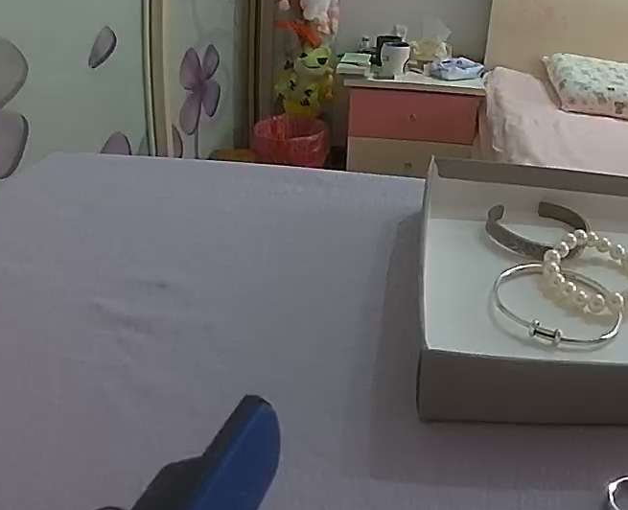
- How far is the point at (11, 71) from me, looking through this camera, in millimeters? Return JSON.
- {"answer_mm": 917}
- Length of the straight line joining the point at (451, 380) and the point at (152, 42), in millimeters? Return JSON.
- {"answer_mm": 1423}
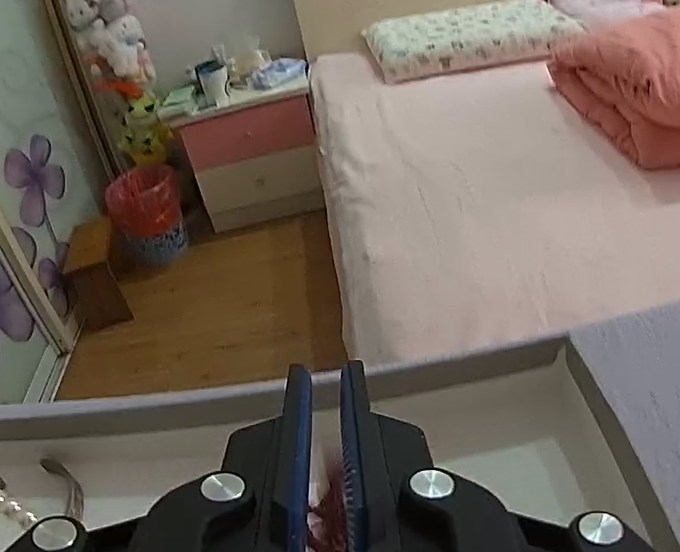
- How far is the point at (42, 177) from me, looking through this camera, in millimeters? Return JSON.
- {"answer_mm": 1557}
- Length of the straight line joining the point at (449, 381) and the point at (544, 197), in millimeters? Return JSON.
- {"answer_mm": 793}
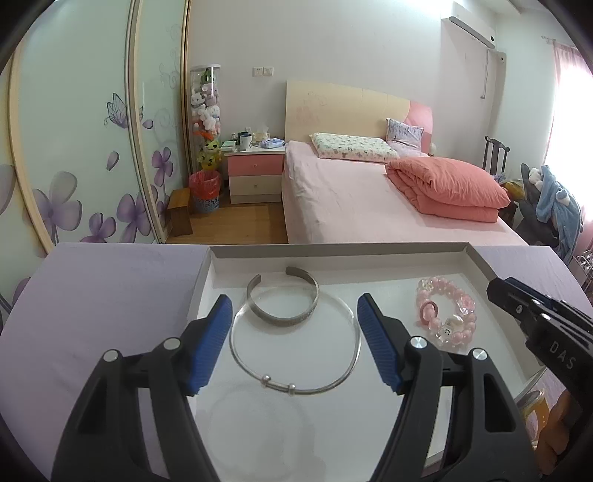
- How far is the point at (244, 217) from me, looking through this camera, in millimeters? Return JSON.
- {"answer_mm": 1702}
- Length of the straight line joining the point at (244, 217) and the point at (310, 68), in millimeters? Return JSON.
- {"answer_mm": 1420}
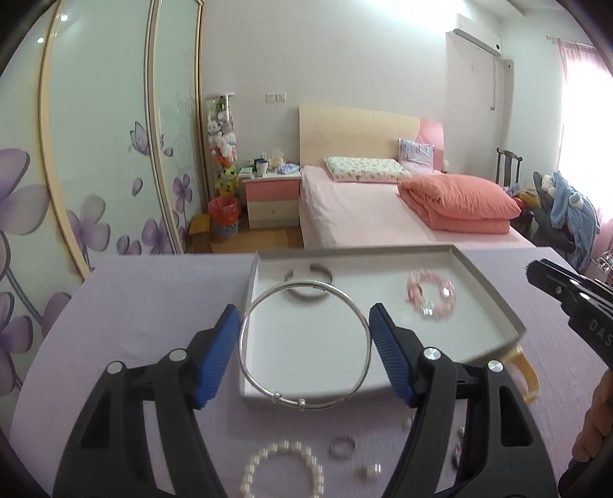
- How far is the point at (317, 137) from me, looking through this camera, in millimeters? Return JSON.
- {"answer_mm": 1911}
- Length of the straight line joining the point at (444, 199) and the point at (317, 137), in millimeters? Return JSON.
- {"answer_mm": 1297}
